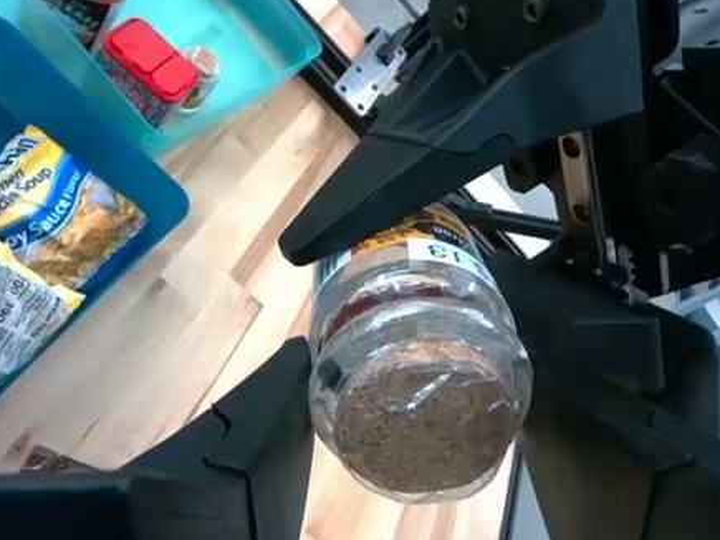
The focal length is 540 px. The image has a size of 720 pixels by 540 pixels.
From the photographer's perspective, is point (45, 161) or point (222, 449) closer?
point (222, 449)

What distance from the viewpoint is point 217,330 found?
452mm

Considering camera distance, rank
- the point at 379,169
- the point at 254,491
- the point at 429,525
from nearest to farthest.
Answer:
the point at 254,491
the point at 379,169
the point at 429,525

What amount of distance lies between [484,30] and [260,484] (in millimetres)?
106

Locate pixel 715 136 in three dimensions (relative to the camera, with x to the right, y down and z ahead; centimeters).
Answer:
(8.1, -3.0, 11.9)

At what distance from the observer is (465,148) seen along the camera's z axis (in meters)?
0.106

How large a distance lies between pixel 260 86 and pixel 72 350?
30.9 centimetres

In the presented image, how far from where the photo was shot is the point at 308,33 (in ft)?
1.884

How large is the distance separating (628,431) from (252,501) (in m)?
0.047

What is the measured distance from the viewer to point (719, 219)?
0.123m

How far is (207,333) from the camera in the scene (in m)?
0.446

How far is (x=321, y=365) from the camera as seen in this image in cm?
8.7

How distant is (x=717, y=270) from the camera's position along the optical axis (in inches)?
5.33

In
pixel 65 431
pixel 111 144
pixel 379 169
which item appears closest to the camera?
pixel 379 169

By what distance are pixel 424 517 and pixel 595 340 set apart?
449 millimetres

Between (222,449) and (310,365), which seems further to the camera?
(310,365)

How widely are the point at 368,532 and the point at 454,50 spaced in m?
0.450

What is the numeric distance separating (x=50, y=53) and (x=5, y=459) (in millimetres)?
283

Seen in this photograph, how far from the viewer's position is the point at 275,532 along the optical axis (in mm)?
72

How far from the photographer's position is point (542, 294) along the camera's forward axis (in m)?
0.148

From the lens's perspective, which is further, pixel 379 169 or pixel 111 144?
pixel 111 144

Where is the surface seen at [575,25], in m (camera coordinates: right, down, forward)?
(0.041, -0.047, 0.101)

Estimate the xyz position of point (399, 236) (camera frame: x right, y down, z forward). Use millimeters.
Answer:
(8, -7, 107)
